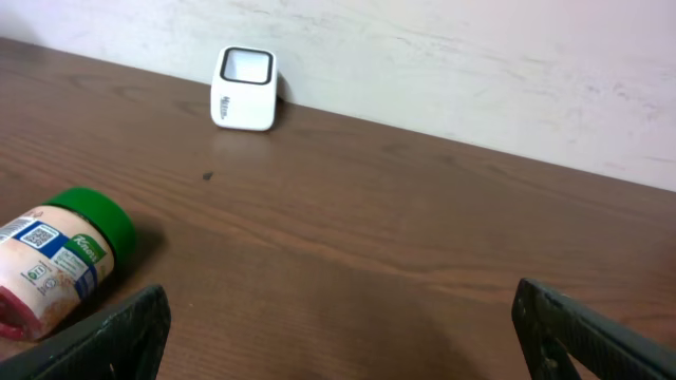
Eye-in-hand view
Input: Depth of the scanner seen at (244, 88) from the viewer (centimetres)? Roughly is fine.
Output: Roughly 47 centimetres.
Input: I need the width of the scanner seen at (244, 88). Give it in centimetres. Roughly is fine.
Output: Something like 9 centimetres.
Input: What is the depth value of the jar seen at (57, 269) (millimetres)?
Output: Approximately 201 millimetres.
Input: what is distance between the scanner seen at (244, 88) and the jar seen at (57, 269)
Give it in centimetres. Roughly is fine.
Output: Best guess: 33 centimetres.
